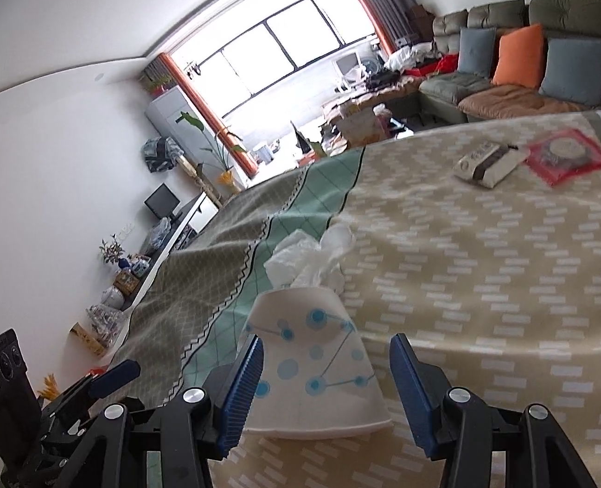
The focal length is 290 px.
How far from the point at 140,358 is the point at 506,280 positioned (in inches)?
14.91

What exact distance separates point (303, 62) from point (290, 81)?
41.6 cm

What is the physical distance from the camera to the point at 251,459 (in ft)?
0.438

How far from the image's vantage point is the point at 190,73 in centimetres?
382.9

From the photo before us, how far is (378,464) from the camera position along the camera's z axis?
9.8cm

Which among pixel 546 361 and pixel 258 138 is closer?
pixel 546 361

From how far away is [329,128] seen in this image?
68.61 inches

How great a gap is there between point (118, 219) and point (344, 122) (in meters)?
2.112

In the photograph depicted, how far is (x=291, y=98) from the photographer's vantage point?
434.1cm

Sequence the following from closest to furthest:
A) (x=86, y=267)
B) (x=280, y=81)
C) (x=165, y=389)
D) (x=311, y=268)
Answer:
(x=311, y=268) → (x=165, y=389) → (x=86, y=267) → (x=280, y=81)

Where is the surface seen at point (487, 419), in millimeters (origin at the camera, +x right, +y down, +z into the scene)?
(52, 49, 56)

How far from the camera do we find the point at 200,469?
50 millimetres

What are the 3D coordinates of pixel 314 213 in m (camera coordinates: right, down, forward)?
(0.015, -0.032, 0.299)

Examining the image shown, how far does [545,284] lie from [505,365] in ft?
0.184

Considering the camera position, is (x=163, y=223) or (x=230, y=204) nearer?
(x=230, y=204)

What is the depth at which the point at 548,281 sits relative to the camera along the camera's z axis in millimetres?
111

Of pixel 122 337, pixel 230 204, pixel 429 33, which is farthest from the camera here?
pixel 429 33

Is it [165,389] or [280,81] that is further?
[280,81]

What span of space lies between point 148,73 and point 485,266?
4315 mm

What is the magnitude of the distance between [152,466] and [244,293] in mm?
193

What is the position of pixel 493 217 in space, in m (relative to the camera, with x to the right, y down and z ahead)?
(0.134, -0.022, 0.167)

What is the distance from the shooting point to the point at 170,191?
9.228 feet

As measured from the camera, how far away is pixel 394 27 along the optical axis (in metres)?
2.515
